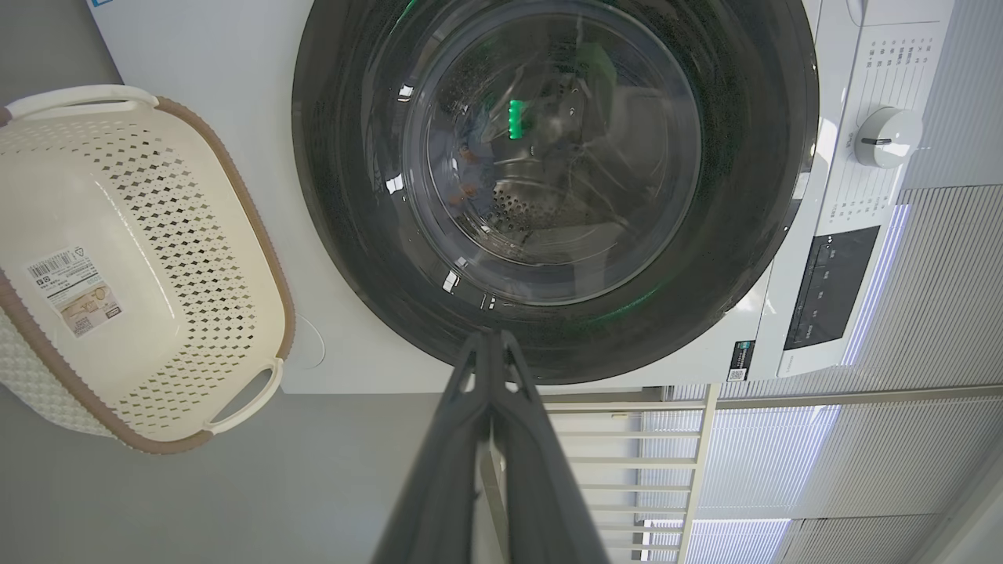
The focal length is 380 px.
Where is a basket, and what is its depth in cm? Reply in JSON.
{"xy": [180, 236], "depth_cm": 41.6}
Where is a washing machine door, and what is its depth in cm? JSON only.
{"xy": [549, 157], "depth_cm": 40.8}
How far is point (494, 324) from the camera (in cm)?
43.2
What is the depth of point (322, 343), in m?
0.515
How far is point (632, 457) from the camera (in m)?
1.657
